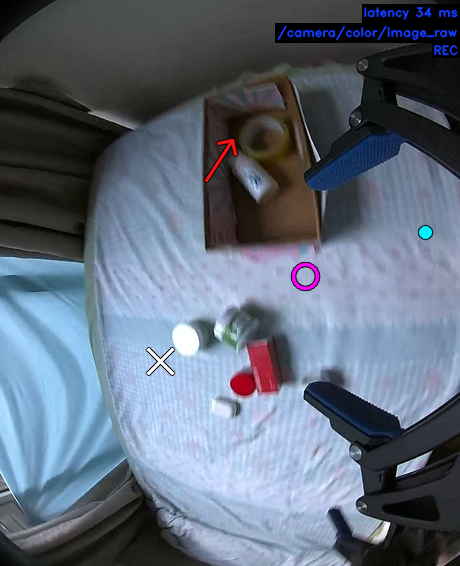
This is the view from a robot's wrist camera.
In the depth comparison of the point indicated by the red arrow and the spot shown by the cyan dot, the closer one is the spot shown by the cyan dot.
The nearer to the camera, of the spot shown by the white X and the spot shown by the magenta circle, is the spot shown by the magenta circle.
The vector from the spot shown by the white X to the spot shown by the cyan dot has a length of 64 cm.
